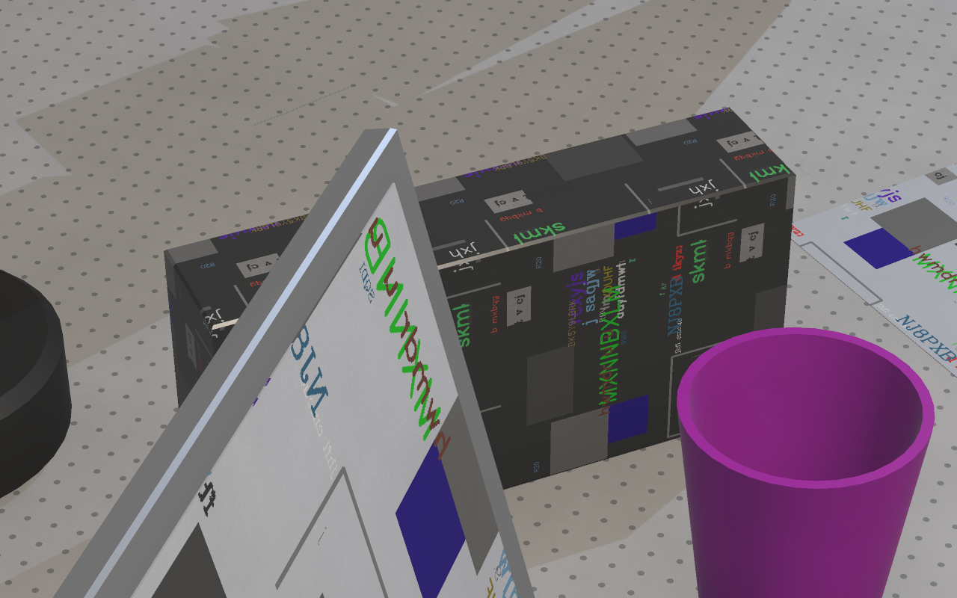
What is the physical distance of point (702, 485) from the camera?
2.199ft

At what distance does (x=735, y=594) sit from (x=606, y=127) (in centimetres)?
27.6

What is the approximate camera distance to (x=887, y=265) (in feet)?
2.807

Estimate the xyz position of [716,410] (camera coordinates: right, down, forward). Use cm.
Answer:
(6.4, 3.0, 70.0)

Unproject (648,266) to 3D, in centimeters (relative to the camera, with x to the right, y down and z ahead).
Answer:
(4.8, -0.9, 74.0)

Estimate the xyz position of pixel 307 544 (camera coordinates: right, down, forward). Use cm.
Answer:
(-3.4, 4.9, 52.2)

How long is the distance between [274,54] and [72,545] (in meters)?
0.272

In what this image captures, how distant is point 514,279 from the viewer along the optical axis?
0.722 m

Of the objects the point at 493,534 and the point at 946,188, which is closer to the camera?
the point at 493,534

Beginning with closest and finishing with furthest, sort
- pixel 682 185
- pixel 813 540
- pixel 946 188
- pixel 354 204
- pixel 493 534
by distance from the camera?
pixel 354 204
pixel 493 534
pixel 813 540
pixel 682 185
pixel 946 188

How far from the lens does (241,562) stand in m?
0.497

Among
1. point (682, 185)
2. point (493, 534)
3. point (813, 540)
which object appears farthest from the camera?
point (682, 185)

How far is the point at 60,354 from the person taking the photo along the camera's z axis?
30.28 inches

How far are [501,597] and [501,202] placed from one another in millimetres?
153

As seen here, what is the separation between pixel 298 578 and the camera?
51.8 cm

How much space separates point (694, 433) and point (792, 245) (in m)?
0.212

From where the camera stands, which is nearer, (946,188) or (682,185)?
(682,185)

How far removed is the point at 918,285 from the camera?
846 mm

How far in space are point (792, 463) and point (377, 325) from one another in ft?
0.657

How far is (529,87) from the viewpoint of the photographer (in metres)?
0.945

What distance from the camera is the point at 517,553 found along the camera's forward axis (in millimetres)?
625

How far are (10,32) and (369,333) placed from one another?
1.529 feet
